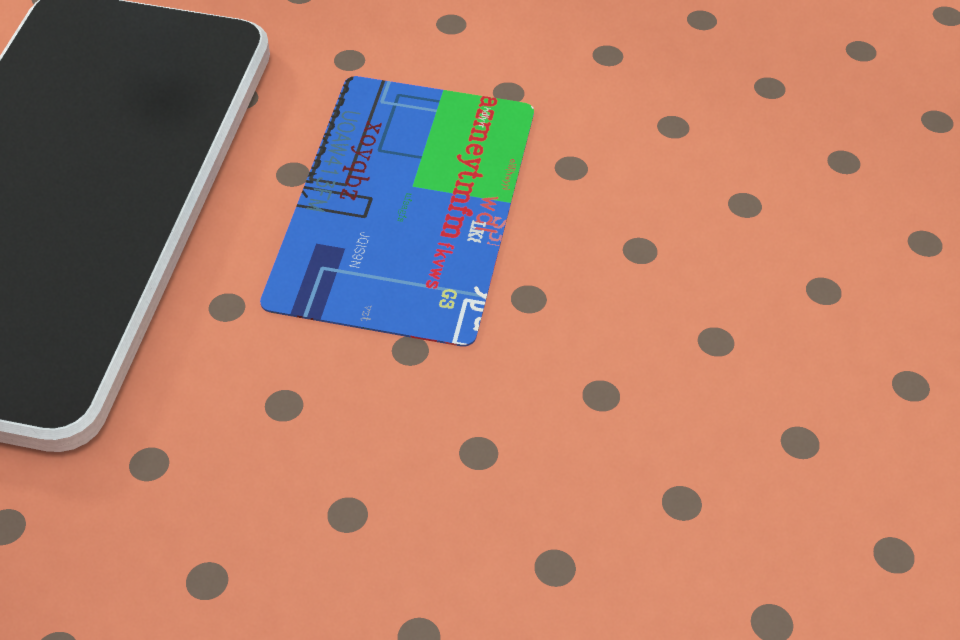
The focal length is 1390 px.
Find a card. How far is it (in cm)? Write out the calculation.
Location: (402, 212)
Edge pixels: (305, 183), (502, 234)
Apparent size = √((502 - 305)² + (234 - 183)²) = 203 px
Physical size ≈ 5.4 cm
Distance = focal length · physical size / apparent size = 1390 · 5.4 / 203 = 37.0 cm
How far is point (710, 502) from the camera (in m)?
0.31
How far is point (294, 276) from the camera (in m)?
0.35
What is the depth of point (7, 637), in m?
0.29
